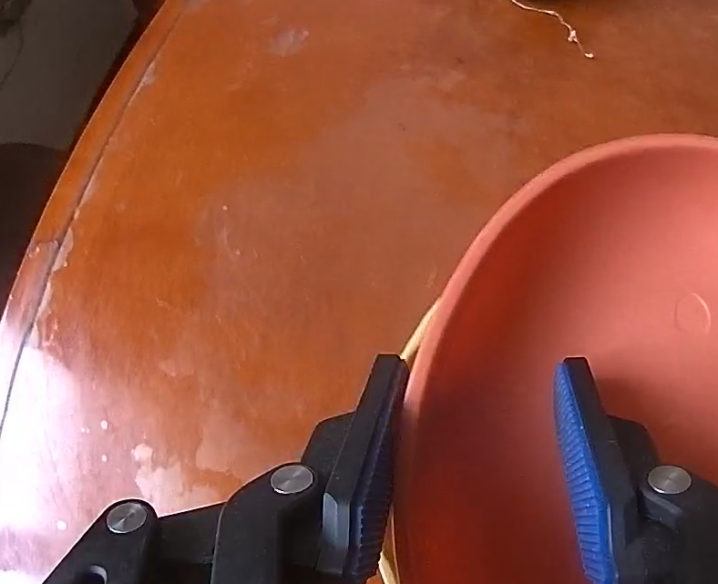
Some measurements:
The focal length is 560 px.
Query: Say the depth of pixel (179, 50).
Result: 24.3cm
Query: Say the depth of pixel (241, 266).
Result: 18.7cm
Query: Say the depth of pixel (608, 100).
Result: 20.3cm
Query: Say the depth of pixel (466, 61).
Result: 21.9cm
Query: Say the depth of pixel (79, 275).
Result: 19.3cm
